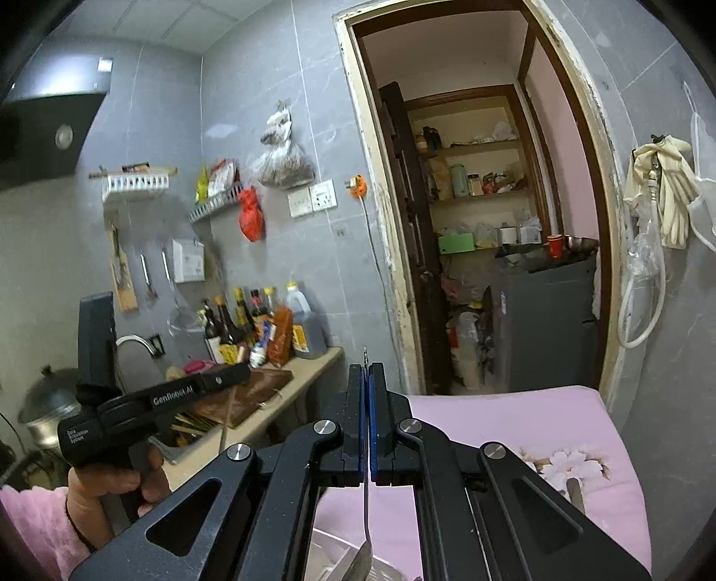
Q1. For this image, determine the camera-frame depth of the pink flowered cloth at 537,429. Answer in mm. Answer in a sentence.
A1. From where the picture was taken, the pink flowered cloth at 537,429 is about 372 mm away.

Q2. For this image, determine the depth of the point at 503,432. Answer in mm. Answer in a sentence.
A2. From where the picture was taken, the point at 503,432 is about 400 mm away.

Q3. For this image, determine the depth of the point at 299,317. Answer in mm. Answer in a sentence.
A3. From where the picture was taken, the point at 299,317 is about 867 mm away.

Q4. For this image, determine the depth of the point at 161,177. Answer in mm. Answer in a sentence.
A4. From where the picture was taken, the point at 161,177 is about 704 mm away.

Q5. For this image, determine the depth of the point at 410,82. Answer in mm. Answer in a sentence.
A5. From where the picture was taken, the point at 410,82 is about 1579 mm away.

